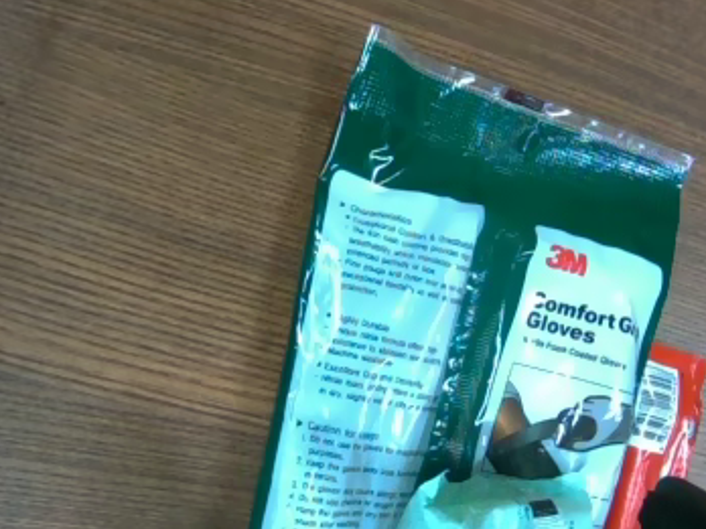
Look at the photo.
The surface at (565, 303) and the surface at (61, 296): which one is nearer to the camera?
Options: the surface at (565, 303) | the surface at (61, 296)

the surface at (61, 296)

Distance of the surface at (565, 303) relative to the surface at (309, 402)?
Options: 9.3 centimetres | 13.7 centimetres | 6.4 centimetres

9.3 centimetres

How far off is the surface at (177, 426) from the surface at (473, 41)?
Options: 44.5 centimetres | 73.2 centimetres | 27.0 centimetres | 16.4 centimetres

16.4 centimetres

